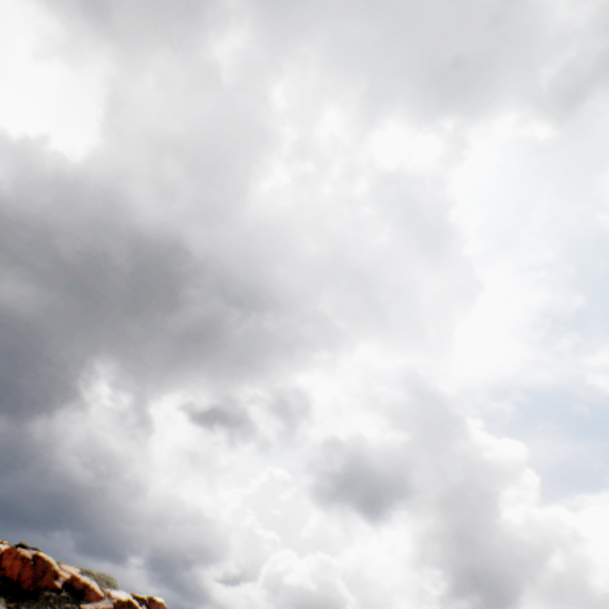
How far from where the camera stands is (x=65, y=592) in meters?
64.5

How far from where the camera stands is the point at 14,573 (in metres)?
61.7

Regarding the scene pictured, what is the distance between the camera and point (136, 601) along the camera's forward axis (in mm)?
69578

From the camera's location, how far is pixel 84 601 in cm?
6490

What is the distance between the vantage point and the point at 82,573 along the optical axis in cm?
6963

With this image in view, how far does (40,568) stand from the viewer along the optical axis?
6323 centimetres
